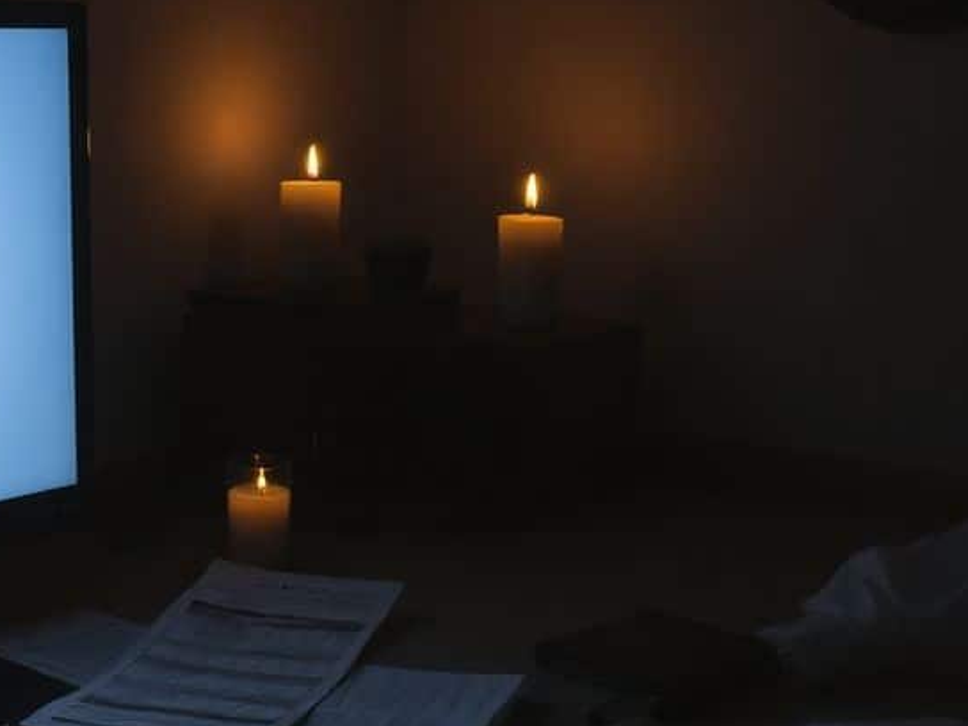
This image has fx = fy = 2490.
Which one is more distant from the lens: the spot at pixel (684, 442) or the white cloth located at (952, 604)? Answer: the spot at pixel (684, 442)
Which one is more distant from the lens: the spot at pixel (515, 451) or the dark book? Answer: the spot at pixel (515, 451)
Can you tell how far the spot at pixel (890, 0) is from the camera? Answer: approximately 2.06 m
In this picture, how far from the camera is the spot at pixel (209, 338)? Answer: approximately 2.16 m
